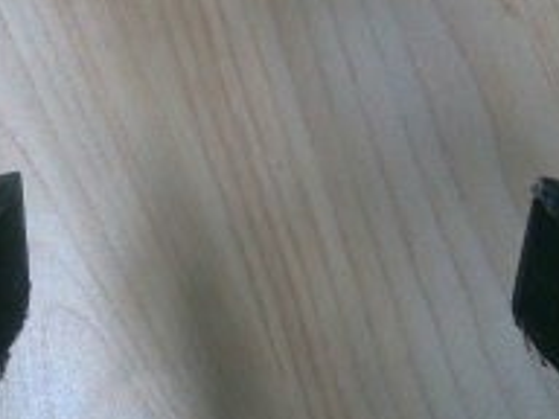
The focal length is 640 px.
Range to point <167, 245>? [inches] 5.9
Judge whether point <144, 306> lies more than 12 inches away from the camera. nope
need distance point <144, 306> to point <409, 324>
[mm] 63
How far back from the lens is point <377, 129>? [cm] 15.7
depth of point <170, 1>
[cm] 15.3
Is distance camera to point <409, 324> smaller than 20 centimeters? yep
